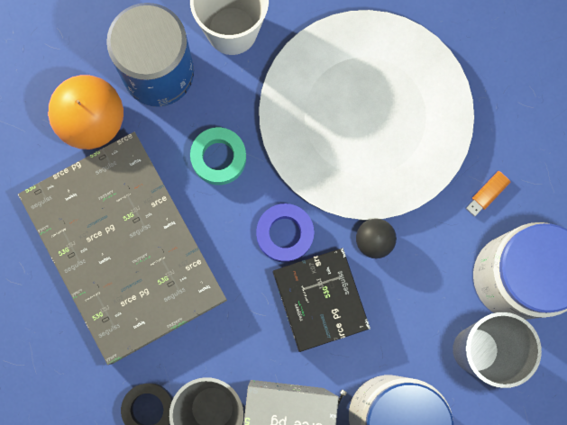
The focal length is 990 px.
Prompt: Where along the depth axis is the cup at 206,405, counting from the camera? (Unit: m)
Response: approx. 0.968 m

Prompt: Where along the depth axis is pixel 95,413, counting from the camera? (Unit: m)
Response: approx. 0.968 m

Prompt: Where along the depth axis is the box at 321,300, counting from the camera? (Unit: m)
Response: approx. 0.961 m

